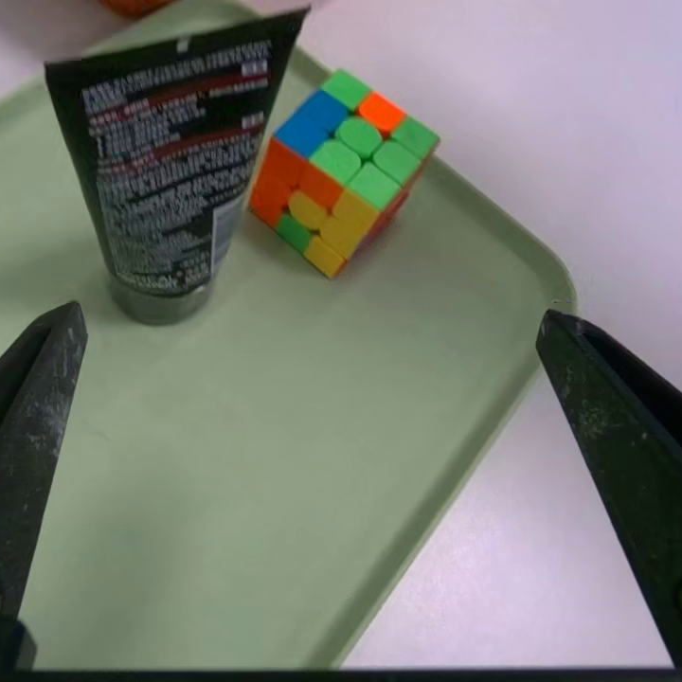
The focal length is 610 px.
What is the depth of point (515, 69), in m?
0.39
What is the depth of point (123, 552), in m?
0.23
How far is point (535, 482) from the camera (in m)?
0.27
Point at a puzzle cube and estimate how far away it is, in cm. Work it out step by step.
Position in the image: (349, 150)
Opposite edges: (284, 239), (391, 103)
Apparent size = sqrt((391 - 284)**2 + (239 - 103)**2) = 173 px
Actual size ~ 7.6 cm
Depth = focal length * actual size / apparent size = 610 * 7.6 / 173 = 26.8 cm
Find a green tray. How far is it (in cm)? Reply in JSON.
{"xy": [286, 422], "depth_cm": 25.8}
